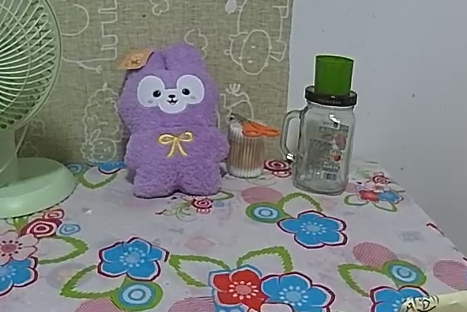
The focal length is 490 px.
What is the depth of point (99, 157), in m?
0.766
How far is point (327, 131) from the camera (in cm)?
62.3
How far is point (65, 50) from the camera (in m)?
0.681
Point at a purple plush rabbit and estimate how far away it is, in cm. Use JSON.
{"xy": [175, 127], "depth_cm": 62.6}
